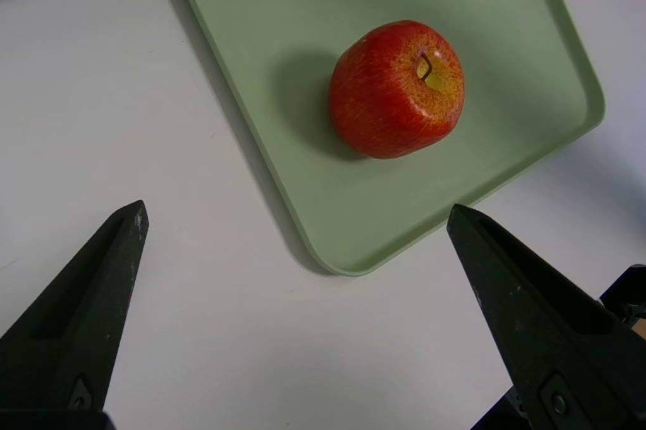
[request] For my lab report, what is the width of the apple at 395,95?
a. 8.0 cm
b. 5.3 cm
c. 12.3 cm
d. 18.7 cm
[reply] a
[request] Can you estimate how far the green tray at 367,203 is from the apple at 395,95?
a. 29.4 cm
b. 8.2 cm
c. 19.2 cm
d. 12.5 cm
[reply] b
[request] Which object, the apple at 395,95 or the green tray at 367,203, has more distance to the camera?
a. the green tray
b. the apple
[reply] a
